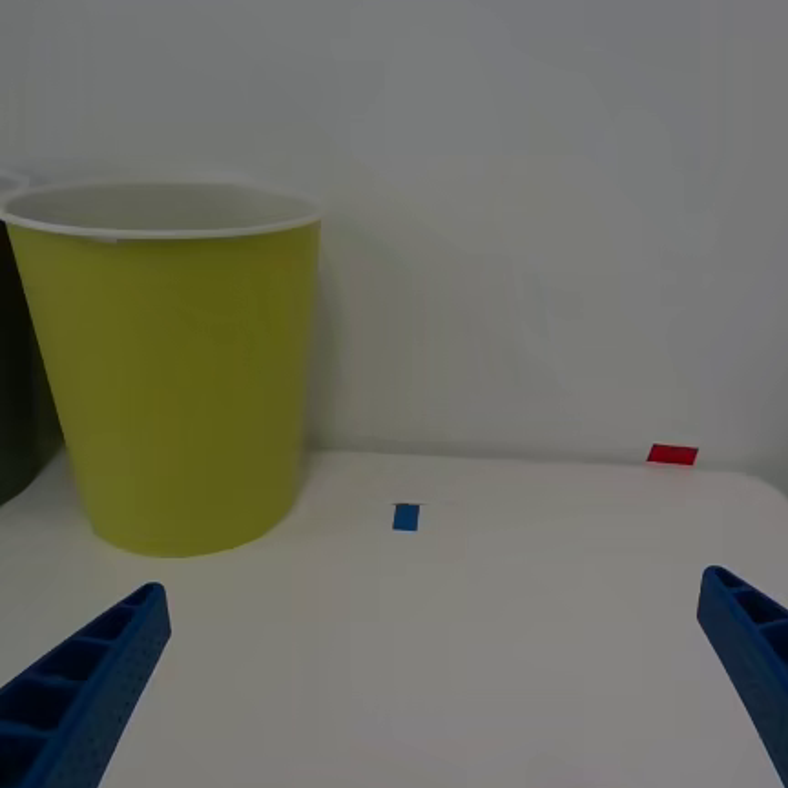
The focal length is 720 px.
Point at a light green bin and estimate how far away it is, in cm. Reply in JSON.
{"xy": [183, 373], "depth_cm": 42.6}
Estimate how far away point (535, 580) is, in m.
0.497
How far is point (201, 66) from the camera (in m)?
0.520
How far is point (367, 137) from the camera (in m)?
0.540
